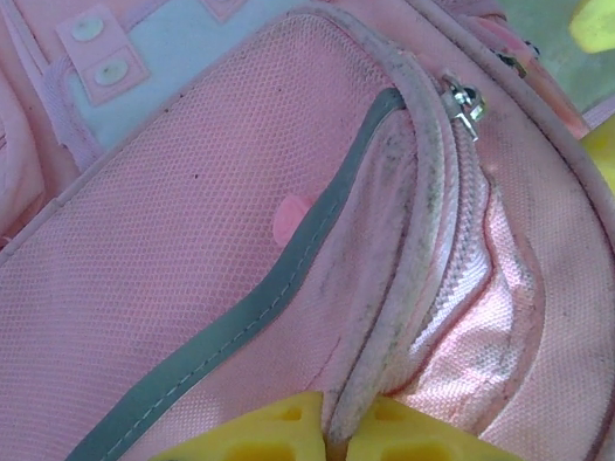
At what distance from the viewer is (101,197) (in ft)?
0.549

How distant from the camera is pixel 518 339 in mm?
95

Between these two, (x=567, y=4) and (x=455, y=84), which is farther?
(x=567, y=4)

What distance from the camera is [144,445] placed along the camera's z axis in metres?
0.131

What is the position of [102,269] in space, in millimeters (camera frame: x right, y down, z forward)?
(-70, 13, 159)

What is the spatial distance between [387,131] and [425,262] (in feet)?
0.114

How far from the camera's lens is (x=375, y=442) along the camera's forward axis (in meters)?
0.069

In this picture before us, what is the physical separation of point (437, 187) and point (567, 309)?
43 mm

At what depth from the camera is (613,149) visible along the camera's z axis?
105 millimetres

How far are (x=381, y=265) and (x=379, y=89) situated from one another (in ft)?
0.163

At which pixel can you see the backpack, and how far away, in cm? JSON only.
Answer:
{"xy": [166, 233], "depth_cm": 15.1}

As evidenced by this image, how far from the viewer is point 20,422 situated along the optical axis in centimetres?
16.0

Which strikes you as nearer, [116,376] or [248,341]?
[248,341]

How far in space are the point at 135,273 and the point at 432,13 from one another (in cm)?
12.7

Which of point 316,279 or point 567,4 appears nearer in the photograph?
point 316,279

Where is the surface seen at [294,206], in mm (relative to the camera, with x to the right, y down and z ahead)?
(-4, -7, 133)

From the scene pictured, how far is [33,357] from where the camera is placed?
16.5cm

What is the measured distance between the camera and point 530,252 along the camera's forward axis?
3.90 inches
